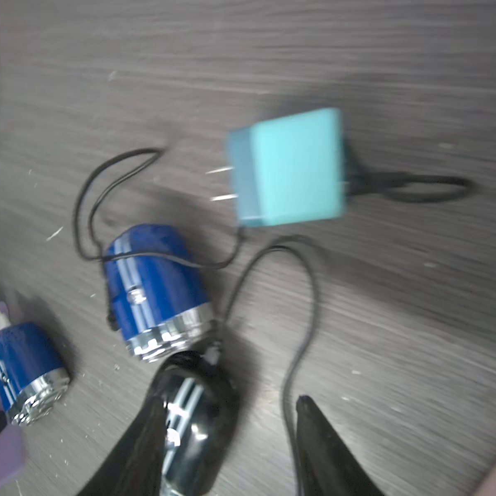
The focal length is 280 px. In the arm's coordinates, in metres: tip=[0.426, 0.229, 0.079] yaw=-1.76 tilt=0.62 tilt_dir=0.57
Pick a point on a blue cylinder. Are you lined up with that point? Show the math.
Blue cylinder: pixel (30, 376)
Spot straight below the gripper: (291, 347)
Offset right in the picture ≈ -0.196 m
Offset up in the picture ≈ -0.046 m
Picture right, in the arm's axes = (cos(yaw), sin(yaw)) = (cos(-1.76), sin(-1.76)) = (-0.188, -0.982)
Picture up, in the arm's axes = (-sin(yaw), cos(yaw)) = (0.982, -0.188)
Move = offset right × picture right + offset up × picture up = -0.196 × (-0.188, -0.982) + (-0.046) × (0.982, -0.188) = (-0.008, 0.201) m
Goal = tip + move = (0.426, 0.229) + (-0.008, 0.201) = (0.418, 0.430) m
Distance to move = √((-0.008)² + 0.201²) = 0.201 m
Lined up (within 0.02 m)? 0.201 ≥ 0.02, so no
